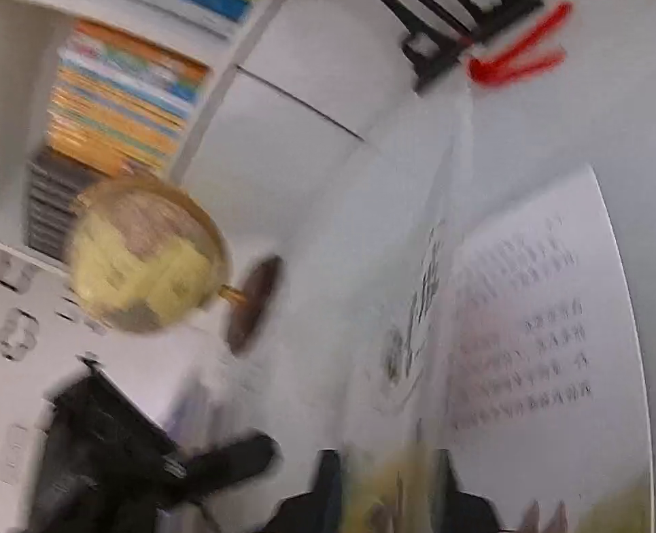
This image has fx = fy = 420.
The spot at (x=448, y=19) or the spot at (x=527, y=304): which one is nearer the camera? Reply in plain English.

I'd say the spot at (x=527, y=304).

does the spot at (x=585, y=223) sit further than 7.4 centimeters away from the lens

yes

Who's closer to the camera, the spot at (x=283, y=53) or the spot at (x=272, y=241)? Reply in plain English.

The spot at (x=283, y=53) is closer.

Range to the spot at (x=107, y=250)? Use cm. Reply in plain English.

Close to 39.5 centimeters.

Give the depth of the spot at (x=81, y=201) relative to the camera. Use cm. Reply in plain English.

It's 43.2 centimeters away.

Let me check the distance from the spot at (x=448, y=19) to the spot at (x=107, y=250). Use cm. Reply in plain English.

They're about 39.1 centimeters apart.

